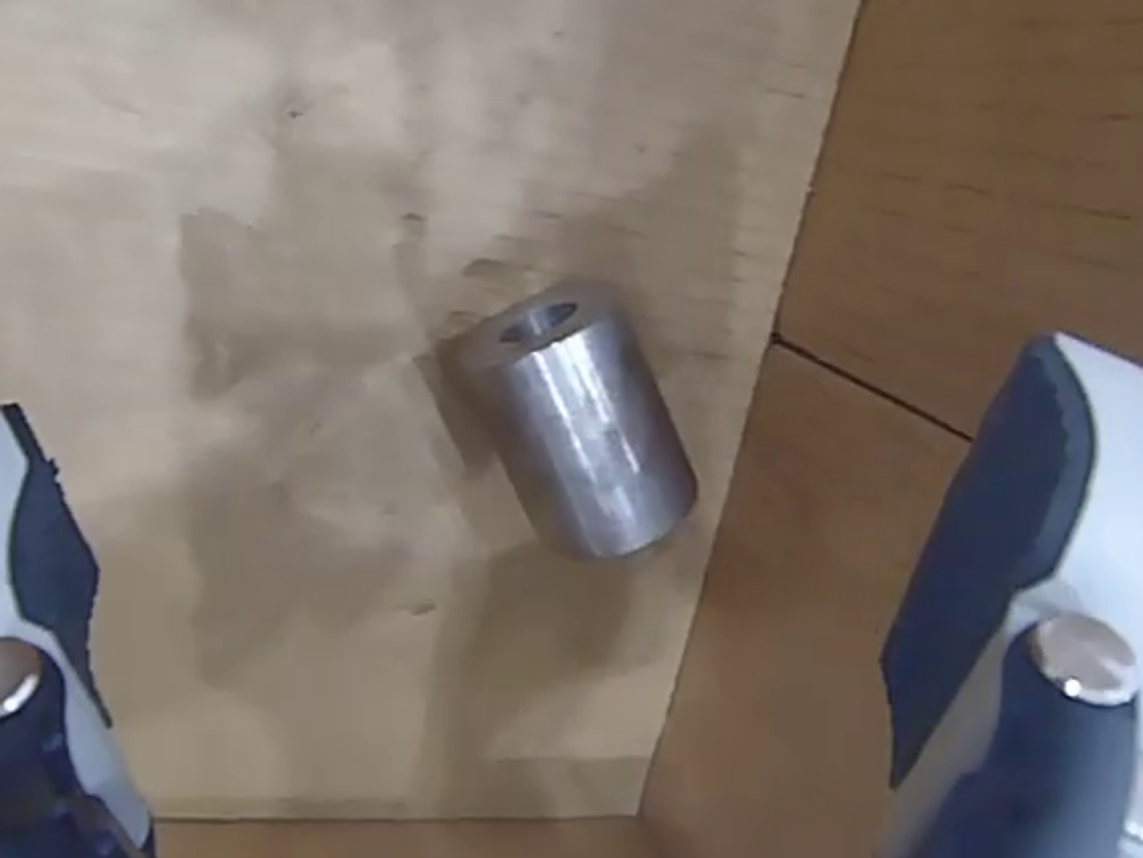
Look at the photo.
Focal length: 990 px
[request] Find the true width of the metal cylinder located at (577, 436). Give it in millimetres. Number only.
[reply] 37
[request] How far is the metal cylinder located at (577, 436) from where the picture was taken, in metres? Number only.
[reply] 0.203
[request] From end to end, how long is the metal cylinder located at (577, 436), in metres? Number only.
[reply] 0.059
